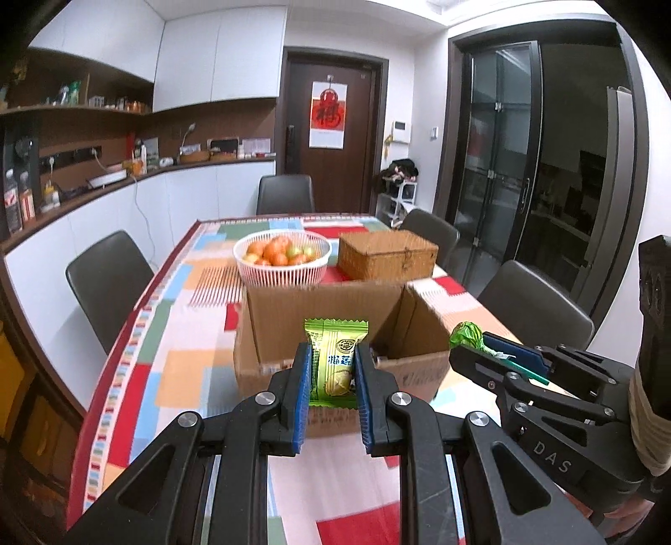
What's the range from the camera to the surface at (289, 328)?
Options: 0.37 meters | 0.74 meters
-> 0.37 meters
Judging from the image, how far is the surface at (242, 148) from the surface at (466, 229)?
Options: 0.92 meters | 1.92 meters
-> 1.92 meters
I need to know if the surface at (348, 193) is closer than 4 meters to the camera.
Options: No | Yes
-> Yes
Estimate how far from the lens the surface at (242, 148) is.
Options: 1.84 meters | 1.07 meters | 3.16 meters | 5.42 meters
-> 1.84 meters
